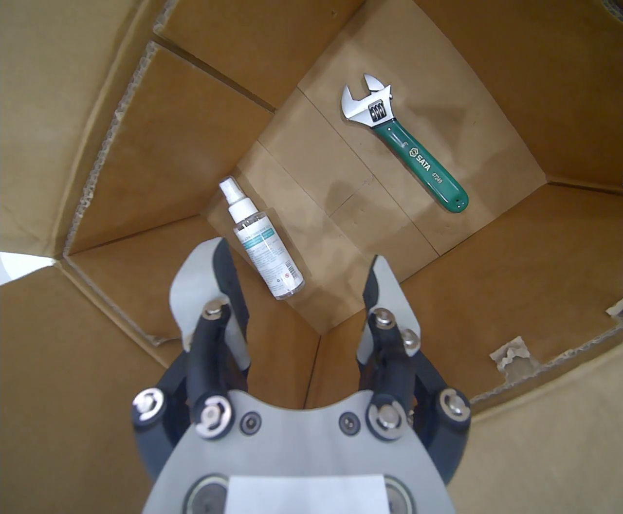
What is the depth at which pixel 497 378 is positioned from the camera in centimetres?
11.0

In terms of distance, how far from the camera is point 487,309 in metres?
0.15

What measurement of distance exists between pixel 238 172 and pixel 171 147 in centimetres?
10.8

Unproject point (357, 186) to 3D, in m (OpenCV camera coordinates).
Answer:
(0.056, -0.074, 0.236)

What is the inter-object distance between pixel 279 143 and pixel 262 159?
2.4cm

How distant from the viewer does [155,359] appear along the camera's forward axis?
154 millimetres

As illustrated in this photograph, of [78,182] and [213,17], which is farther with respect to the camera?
[78,182]

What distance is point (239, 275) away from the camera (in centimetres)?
27.1

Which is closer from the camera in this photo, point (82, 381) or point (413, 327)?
point (413, 327)

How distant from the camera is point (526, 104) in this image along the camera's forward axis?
0.16m

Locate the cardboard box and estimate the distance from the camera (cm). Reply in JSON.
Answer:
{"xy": [98, 120], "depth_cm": 10.4}

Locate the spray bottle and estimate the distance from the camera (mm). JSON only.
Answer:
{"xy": [260, 243], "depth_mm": 242}

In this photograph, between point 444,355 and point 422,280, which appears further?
point 422,280

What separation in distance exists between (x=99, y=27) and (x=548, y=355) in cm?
23.9

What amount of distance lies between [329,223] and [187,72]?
0.579 ft

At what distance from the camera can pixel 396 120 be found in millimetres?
202

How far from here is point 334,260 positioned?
0.884 feet

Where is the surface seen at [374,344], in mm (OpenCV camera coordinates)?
(27, 32, 87)

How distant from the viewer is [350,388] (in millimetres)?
197
